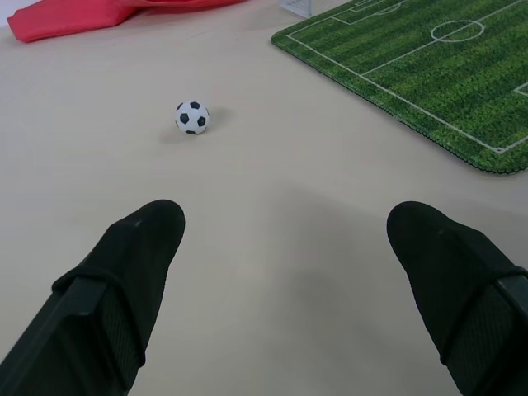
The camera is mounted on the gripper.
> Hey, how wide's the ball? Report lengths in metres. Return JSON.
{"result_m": 0.025}
